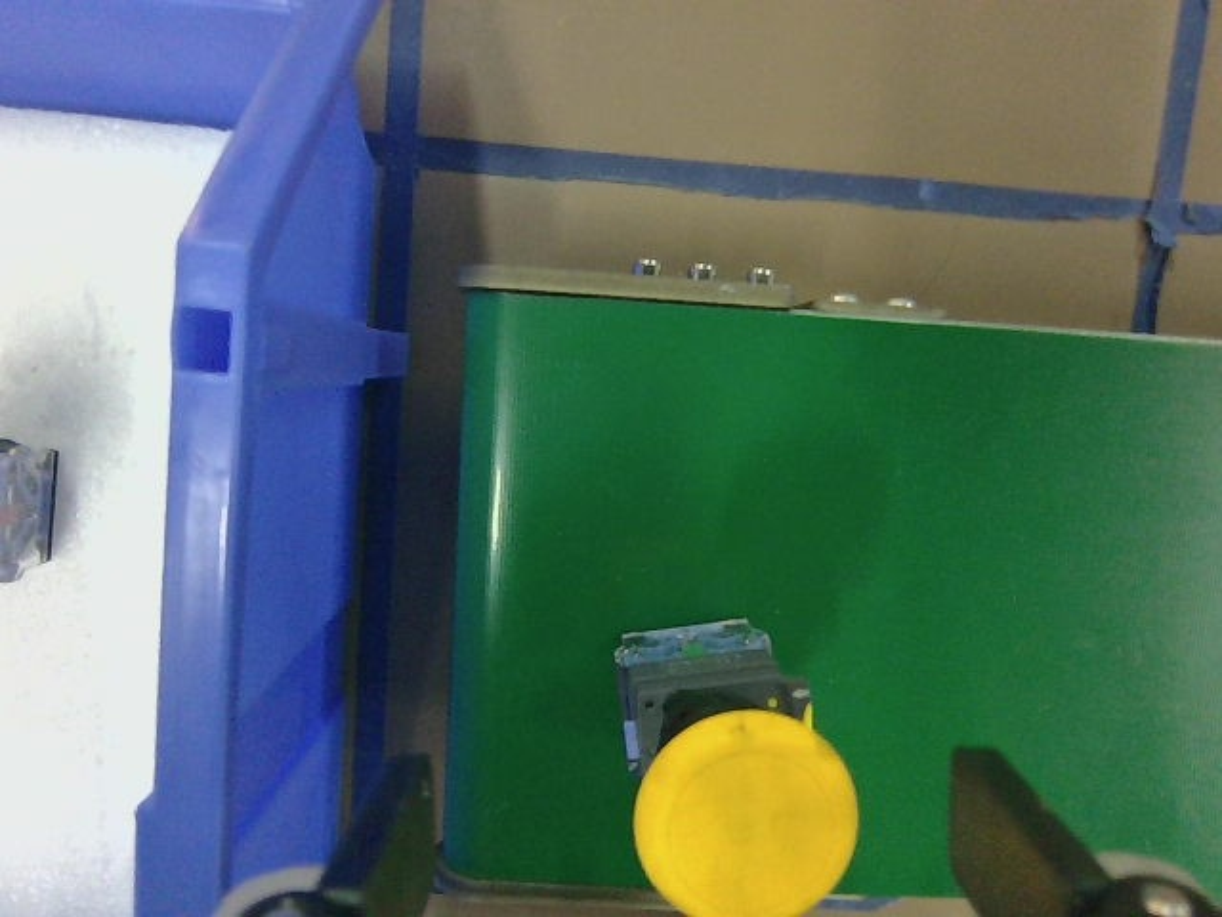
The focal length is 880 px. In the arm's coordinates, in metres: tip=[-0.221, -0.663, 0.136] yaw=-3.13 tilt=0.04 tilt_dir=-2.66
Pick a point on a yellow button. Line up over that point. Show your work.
Yellow button: at (739, 799)
Spot straight below the gripper: (684, 778)
Offset right in the image ≈ 0.010 m
Offset up in the image ≈ -0.002 m
Image right, in the arm's axes = (cos(yaw), sin(yaw)) = (cos(-3.13), sin(-3.13)) = (-1.000, -0.012)
Image up, in the arm's axes = (-sin(yaw), cos(yaw)) = (0.012, -1.000)
Move = offset right × image right + offset up × image up = 0.010 × (-1.000, -0.012) + (-0.002) × (0.012, -1.000) = (-0.010, 0.002) m
Goal = tip + move = (-0.221, -0.663) + (-0.010, 0.002) = (-0.231, -0.661) m
Length of the move = √((-0.010)² + 0.002²) = 0.010 m
Lined up to begin with (within 0.02 m)? 0.010 < 0.02, so yes
